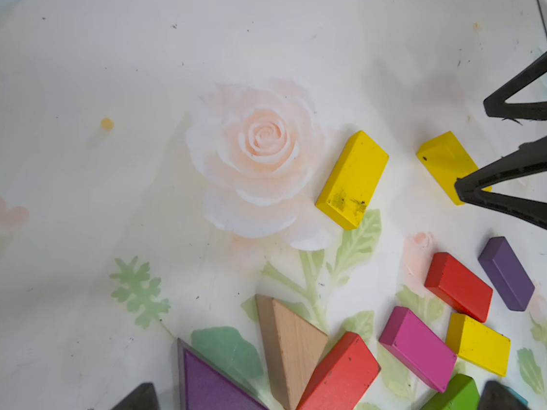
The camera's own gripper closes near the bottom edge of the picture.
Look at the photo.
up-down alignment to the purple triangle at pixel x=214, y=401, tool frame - Down by 5.2 cm.
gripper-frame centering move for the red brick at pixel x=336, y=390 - Right by 0.8 cm, down by 8.9 cm.
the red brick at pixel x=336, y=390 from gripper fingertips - 11.4 cm.
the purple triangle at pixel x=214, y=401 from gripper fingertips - 8.2 cm.
